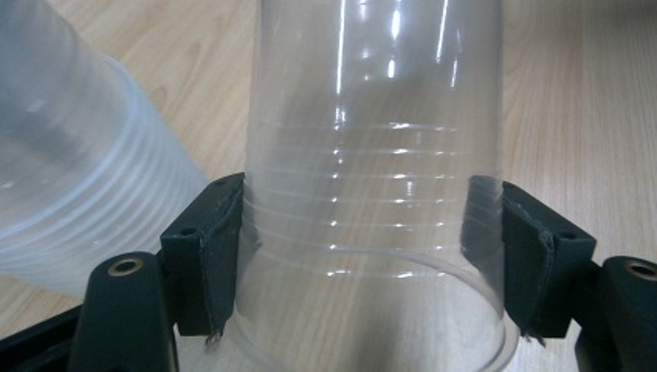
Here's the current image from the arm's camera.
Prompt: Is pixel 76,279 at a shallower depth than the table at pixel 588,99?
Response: Yes

